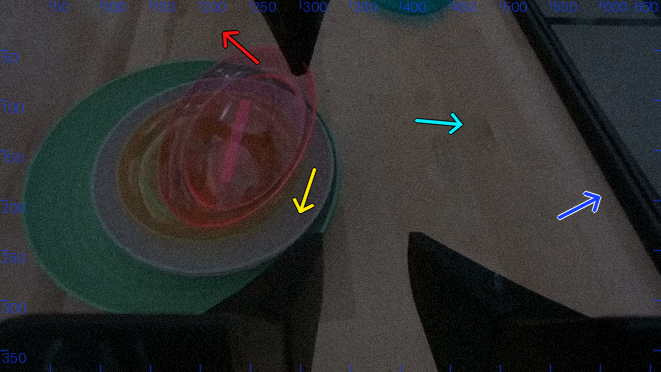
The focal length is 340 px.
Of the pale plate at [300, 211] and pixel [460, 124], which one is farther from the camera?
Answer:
Pixel [460, 124] is the farther one.
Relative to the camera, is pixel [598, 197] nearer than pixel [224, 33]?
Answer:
yes
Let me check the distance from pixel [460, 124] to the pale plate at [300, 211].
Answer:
About 231mm, straight-line.
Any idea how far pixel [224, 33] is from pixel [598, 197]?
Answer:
They're about 479mm apart.
